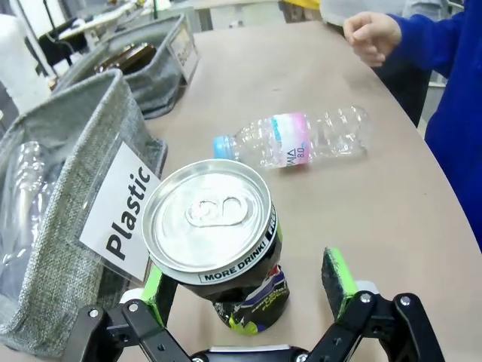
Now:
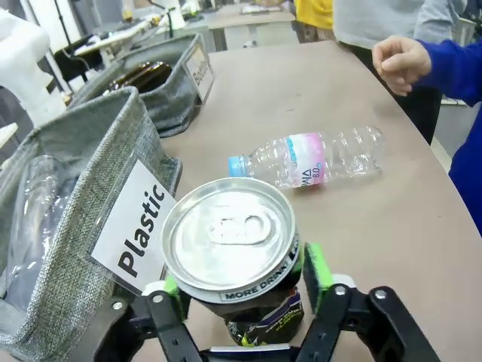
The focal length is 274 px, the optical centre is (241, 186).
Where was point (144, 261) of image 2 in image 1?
[132, 243]
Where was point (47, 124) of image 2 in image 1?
[33, 110]
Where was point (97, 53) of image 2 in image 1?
[82, 36]
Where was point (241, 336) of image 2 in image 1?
[228, 317]
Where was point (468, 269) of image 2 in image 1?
[453, 250]
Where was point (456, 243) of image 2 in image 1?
[441, 224]
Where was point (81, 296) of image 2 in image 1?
[71, 281]
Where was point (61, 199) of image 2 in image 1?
[48, 185]
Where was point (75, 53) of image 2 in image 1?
[60, 37]
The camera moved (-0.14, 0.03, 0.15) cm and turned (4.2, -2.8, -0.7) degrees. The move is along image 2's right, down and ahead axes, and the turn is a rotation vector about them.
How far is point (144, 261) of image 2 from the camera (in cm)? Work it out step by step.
In image 1: (132, 243)
Lens distortion: too large to triangulate
Estimated depth ≈ 21.8 cm
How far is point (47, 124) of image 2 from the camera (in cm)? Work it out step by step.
In image 1: (33, 110)
Lens distortion: too large to triangulate
Estimated depth ≈ 31.8 cm
